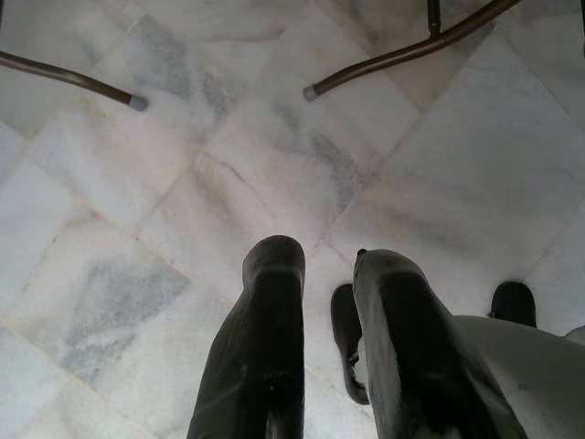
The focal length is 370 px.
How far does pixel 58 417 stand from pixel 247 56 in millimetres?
734

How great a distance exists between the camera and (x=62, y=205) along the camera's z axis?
695 mm

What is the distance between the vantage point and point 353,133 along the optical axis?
688 millimetres

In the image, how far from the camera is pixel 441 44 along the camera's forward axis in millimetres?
590

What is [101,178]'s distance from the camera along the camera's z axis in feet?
2.29

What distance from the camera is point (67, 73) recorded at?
1.989ft

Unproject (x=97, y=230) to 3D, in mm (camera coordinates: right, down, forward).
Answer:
(-363, 18, 686)

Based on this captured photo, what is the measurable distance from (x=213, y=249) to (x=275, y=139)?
9.03 inches

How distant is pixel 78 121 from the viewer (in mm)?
716

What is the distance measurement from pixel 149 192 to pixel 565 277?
0.75 meters

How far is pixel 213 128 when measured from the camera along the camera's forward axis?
69.9 cm

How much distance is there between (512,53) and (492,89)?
0.08m

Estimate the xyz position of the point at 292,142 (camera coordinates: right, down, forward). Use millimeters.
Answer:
(-5, -143, 690)

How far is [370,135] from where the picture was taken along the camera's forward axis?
686 mm

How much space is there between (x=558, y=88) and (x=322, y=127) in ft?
1.46

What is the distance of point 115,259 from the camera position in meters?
0.68

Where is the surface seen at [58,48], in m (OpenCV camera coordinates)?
(-0.473, -0.343, 0.747)

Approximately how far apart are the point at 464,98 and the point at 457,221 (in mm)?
231
